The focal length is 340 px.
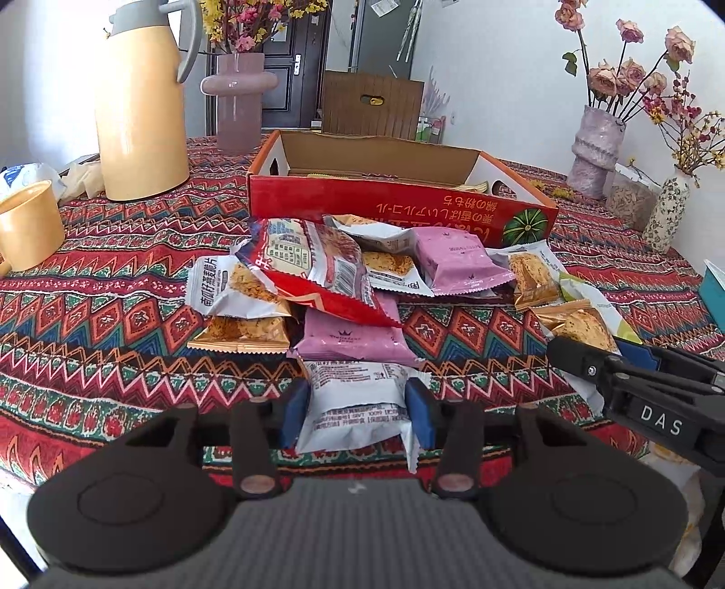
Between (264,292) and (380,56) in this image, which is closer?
(264,292)

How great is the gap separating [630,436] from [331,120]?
4.378ft

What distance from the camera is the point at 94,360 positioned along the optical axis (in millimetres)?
181

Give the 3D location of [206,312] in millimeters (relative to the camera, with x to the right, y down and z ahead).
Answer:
(-90, 6, 186)

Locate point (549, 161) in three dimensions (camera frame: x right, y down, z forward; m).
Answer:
(0.724, -0.531, 1.051)

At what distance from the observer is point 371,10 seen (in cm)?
219.0

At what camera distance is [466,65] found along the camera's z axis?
1.580 metres

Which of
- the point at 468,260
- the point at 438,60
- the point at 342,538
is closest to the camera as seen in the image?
the point at 342,538

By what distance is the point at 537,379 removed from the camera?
21.6 cm

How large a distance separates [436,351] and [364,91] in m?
1.257

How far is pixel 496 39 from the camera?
1222 mm

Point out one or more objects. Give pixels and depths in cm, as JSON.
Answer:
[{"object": "patterned tablecloth", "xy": [91, 317], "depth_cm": 20.6}, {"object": "white packet", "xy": [356, 399], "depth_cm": 13.6}, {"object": "red cardboard box", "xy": [399, 204], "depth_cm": 30.1}]

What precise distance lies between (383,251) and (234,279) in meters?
0.128

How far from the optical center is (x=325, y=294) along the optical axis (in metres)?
0.180

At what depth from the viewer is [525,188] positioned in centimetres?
37.9

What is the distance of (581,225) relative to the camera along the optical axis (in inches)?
19.46

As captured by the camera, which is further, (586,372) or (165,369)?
(165,369)

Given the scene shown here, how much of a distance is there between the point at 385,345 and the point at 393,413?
6.2cm
